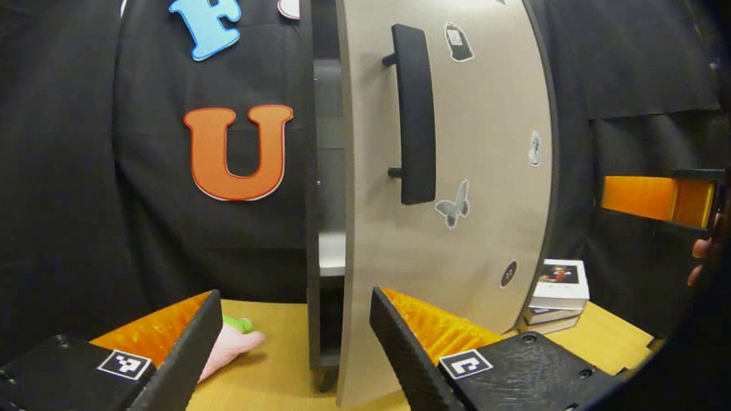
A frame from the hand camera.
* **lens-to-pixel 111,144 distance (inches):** 23.3
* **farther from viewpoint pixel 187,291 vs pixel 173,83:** pixel 187,291
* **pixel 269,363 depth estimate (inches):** 20.1
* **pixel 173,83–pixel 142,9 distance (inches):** 14.3
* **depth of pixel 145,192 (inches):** 25.4
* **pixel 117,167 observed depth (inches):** 24.1
